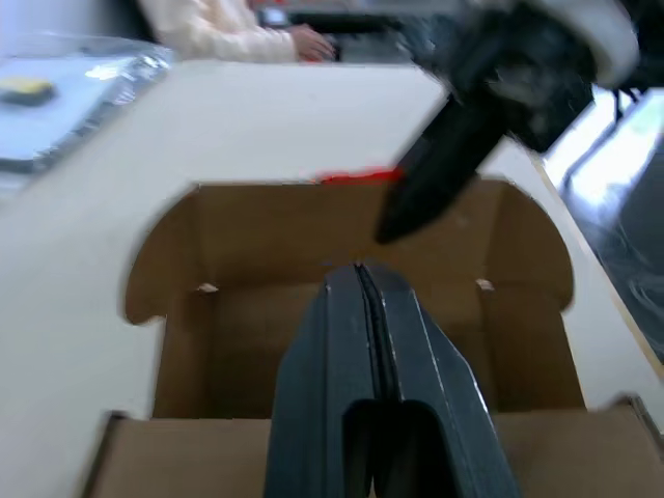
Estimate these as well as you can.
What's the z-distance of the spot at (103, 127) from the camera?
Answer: Estimated at 47.5 cm.
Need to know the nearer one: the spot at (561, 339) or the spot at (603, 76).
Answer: Pretty sure it's the spot at (603, 76).
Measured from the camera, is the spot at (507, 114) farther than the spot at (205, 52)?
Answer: No.
